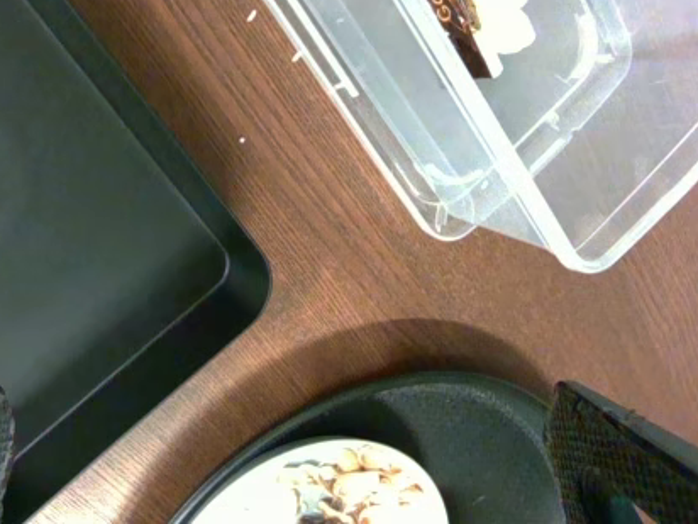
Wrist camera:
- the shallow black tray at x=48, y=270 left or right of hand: Left.
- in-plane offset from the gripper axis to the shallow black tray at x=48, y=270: 111 millimetres to the left, 63 millimetres down.
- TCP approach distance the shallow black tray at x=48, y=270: 151 millimetres.
